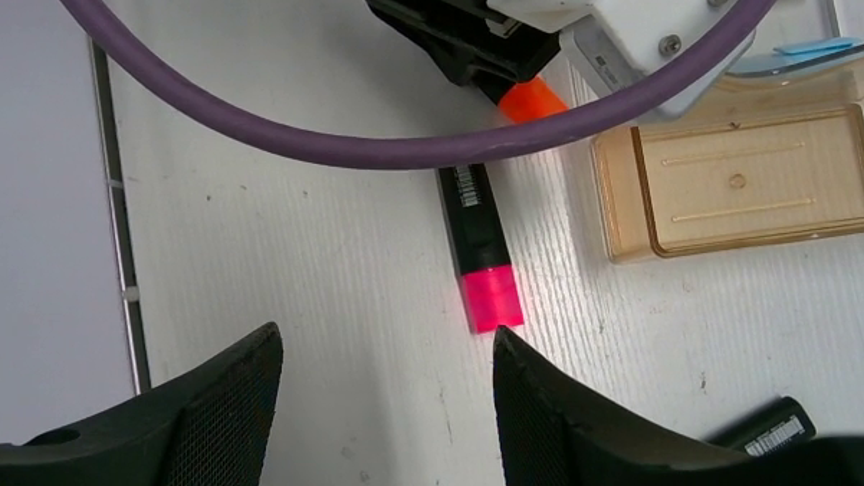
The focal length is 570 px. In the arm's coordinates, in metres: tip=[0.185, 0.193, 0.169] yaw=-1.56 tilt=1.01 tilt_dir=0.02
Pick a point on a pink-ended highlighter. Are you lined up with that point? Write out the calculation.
Pink-ended highlighter: at (470, 209)
Where the gripper would land if lowered vertically: (400, 341)
Offset right in the picture ≈ 0.036 m
Offset up in the picture ≈ 0.070 m
Picture right, in the arm's axes = (cos(yaw), sin(yaw)) = (cos(-1.56), sin(-1.56)) = (0.011, -1.000)
Picture up, in the arm's axes = (-sin(yaw), cos(yaw)) = (1.000, 0.011)
Move = offset right · picture right + offset up · picture up = 0.036 · (0.011, -1.000) + 0.070 · (1.000, 0.011) = (0.070, -0.035) m
New position = tip + move = (0.185, 0.193) + (0.070, -0.035) = (0.255, 0.158) m
Distance to move = √(0.070² + (-0.035)²) = 0.078 m
Lined up (within 0.02 m)? 0.078 ≥ 0.02, so no
